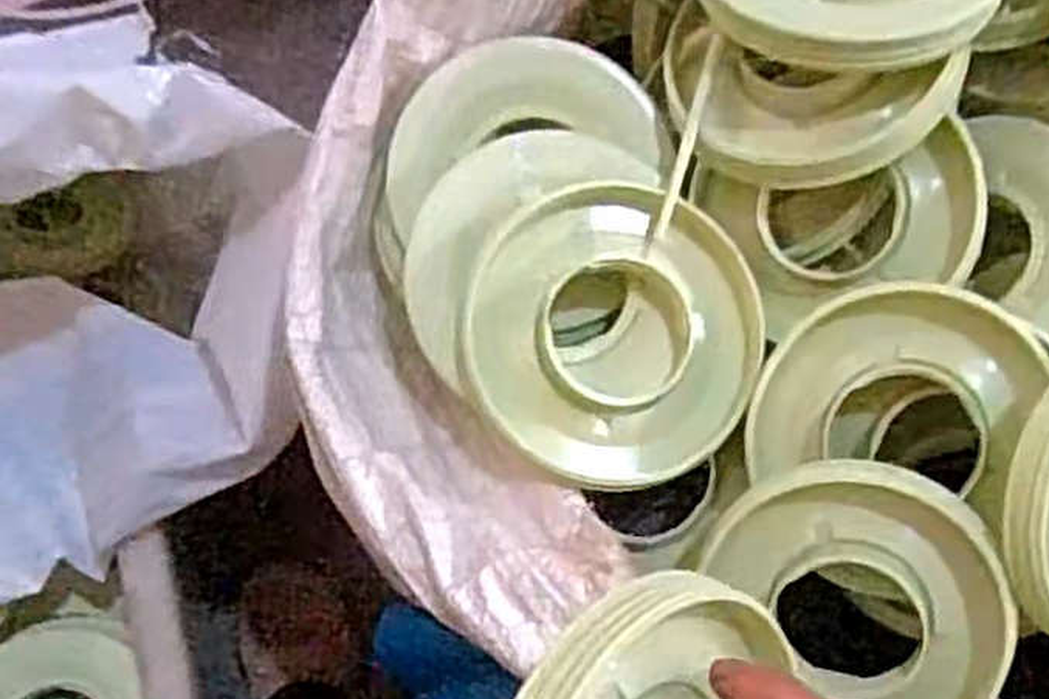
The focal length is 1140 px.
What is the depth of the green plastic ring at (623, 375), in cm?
50.1
